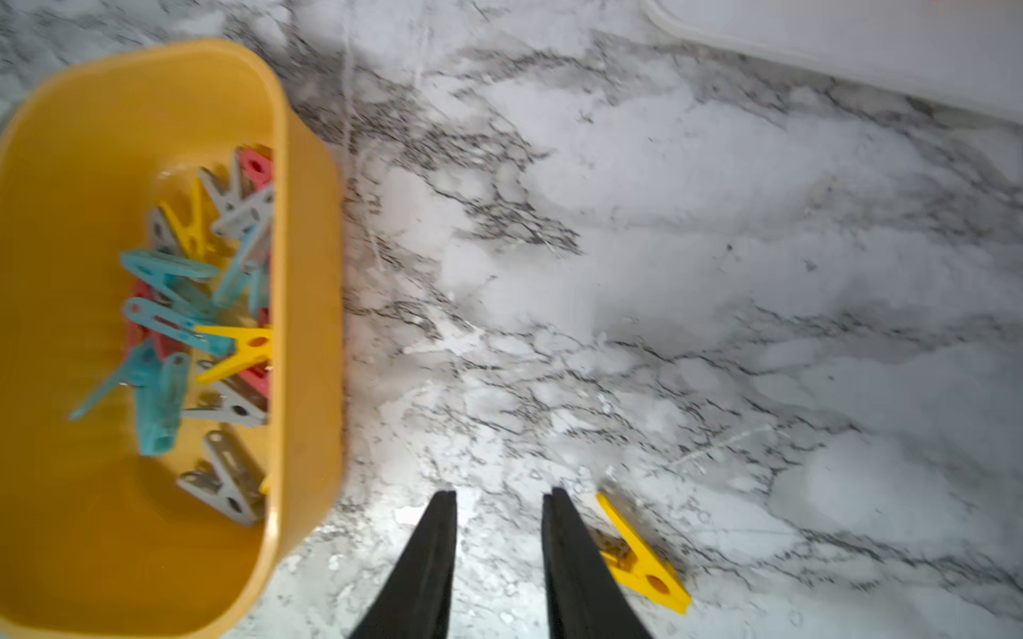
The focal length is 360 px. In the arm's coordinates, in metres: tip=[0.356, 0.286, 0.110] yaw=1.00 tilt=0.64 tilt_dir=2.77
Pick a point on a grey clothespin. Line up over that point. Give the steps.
Grey clothespin: at (229, 489)
Spot straight below the gripper: (525, 444)
Error right in the image: about -0.162 m
Error up in the image: about -0.026 m
Image right, in the arm's axes = (cos(yaw), sin(yaw)) = (cos(1.00), sin(1.00)) = (0.540, 0.841)
Image up, in the arm's axes = (-sin(yaw), cos(yaw)) = (-0.841, 0.540)
Move = error right * image right + error up * image up = -0.162 * (0.540, 0.841) + (-0.026) * (-0.841, 0.540) = (-0.066, -0.150) m
New position = tip + move = (0.356, 0.286) + (-0.066, -0.150) = (0.290, 0.136) m
Length of the move = sqrt((-0.066)^2 + (-0.150)^2) = 0.164 m
Already lined up (within 0.02 m)? 0.164 >= 0.02, so no
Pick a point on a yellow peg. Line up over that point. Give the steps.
Yellow peg: at (641, 571)
Spot straight below the gripper: (525, 444)
Error right in the image: about 0.053 m
Error up in the image: about -0.048 m
Image right, in the arm's axes = (cos(yaw), sin(yaw)) = (cos(1.00), sin(1.00)) = (0.540, 0.841)
Image up, in the arm's axes = (-sin(yaw), cos(yaw)) = (-0.841, 0.540)
Move = error right * image right + error up * image up = 0.053 * (0.540, 0.841) + (-0.048) * (-0.841, 0.540) = (0.069, 0.019) m
New position = tip + move = (0.356, 0.286) + (0.069, 0.019) = (0.425, 0.305) m
Length of the move = sqrt(0.069^2 + 0.019^2) = 0.072 m
Already lined up (within 0.02 m)? 0.072 >= 0.02, so no
